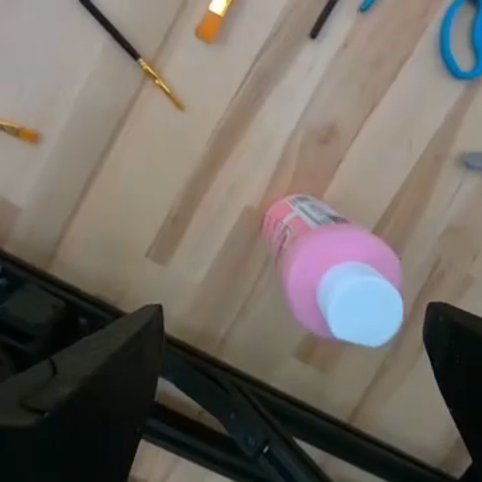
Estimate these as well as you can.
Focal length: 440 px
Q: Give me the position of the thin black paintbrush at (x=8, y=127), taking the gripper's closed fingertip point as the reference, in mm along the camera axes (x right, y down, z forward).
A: (-171, -96, 172)
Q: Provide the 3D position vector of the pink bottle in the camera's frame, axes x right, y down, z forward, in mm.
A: (32, 7, 165)
